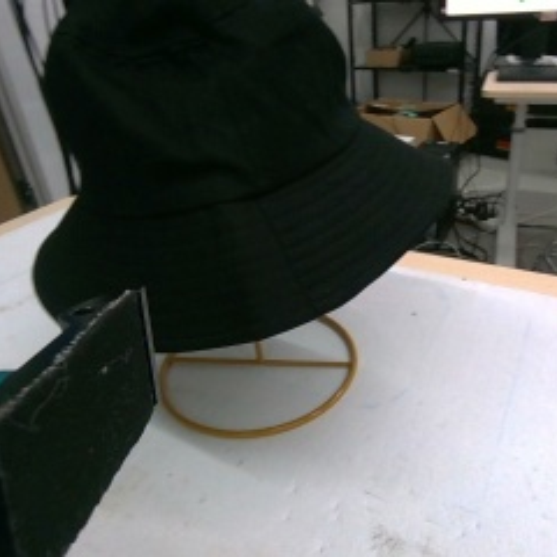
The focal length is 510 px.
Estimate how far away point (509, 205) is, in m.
1.813
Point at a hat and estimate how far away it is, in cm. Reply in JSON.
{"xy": [254, 203], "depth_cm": 23.0}
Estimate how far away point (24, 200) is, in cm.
173.6
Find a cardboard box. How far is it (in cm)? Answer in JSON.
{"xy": [418, 121], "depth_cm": 252.9}
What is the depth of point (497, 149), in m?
2.732
